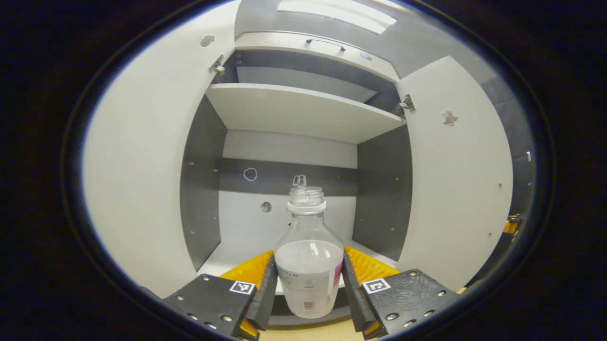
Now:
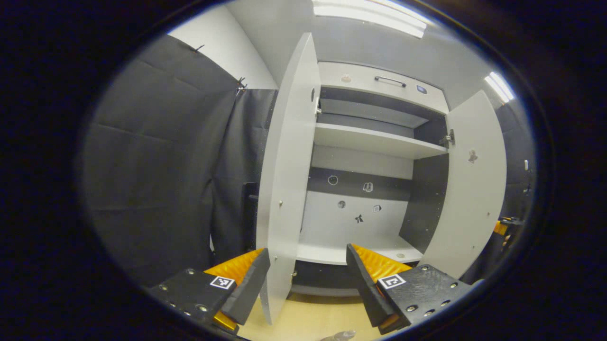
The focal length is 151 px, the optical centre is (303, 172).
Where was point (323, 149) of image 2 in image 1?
[236, 135]
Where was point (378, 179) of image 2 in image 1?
[312, 170]
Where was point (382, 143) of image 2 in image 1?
[312, 113]
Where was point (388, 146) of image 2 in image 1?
[321, 118]
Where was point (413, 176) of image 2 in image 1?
[359, 165]
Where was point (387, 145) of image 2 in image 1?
[320, 116]
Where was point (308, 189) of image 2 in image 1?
[218, 188]
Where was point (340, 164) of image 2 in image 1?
[258, 152]
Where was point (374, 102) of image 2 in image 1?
[304, 68]
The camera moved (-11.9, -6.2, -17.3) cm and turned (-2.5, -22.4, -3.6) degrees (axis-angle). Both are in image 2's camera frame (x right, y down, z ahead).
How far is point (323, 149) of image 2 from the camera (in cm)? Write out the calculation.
Same point in image 1: (236, 135)
Lens distortion: too large to triangulate
Depth ≈ 68.7 cm
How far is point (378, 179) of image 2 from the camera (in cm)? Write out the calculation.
Same point in image 1: (312, 170)
Lens distortion: too large to triangulate
Depth ≈ 65.1 cm
